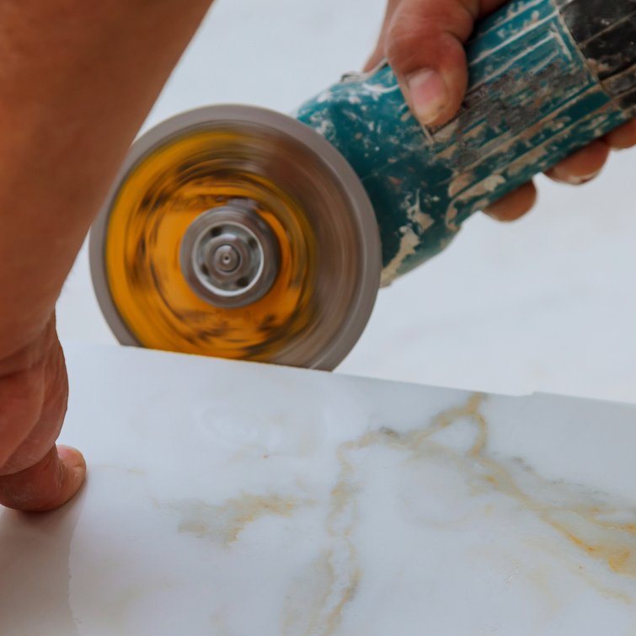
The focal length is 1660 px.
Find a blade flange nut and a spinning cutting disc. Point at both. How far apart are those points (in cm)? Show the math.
Blade flange nut: pixel (230, 255), depth: about 64.8 cm
Spinning cutting disc: pixel (238, 242), depth: about 64.8 cm
Offset in the image plane: about 0.6 cm
Depth offset = 64.8 - 64.8 = 0.0 cm
Total distance = sqrt(offset in the image plane^2 + depth offset^2) = sqrt(0.6^2 + 0.0^2) = 0.6 cm
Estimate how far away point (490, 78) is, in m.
0.64
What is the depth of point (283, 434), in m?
0.58
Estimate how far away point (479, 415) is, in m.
0.58
